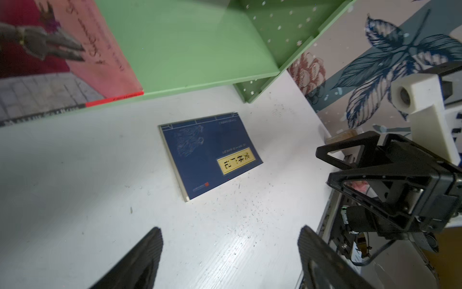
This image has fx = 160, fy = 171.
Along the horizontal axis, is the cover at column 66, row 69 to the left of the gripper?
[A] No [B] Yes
B

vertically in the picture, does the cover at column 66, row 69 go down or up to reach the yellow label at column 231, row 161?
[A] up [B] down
B

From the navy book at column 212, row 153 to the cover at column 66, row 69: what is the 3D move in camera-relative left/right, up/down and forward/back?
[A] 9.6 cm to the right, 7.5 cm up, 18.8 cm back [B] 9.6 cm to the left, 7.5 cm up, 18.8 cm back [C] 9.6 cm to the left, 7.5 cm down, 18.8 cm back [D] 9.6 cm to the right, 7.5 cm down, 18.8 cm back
B

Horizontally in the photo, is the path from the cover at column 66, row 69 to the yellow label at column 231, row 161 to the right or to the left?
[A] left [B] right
B

